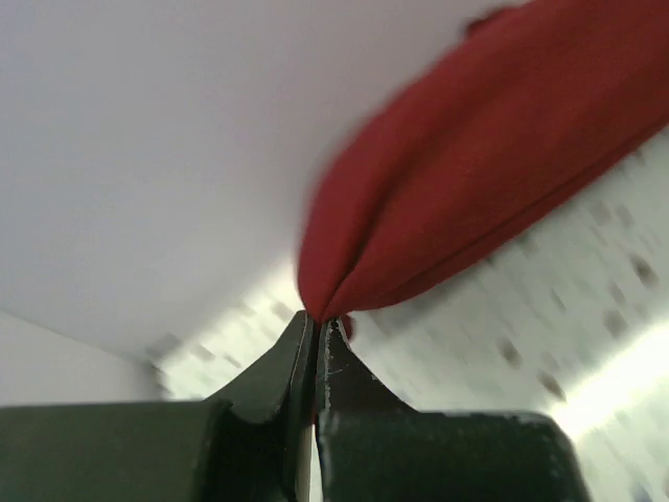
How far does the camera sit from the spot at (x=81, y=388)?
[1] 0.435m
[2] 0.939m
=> 1
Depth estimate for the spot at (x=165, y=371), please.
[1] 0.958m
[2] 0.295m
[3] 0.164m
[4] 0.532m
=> 4
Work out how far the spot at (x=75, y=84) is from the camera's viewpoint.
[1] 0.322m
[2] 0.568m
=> 1
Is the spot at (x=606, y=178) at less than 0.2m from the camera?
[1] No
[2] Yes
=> 1
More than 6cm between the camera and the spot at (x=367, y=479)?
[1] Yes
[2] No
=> 2
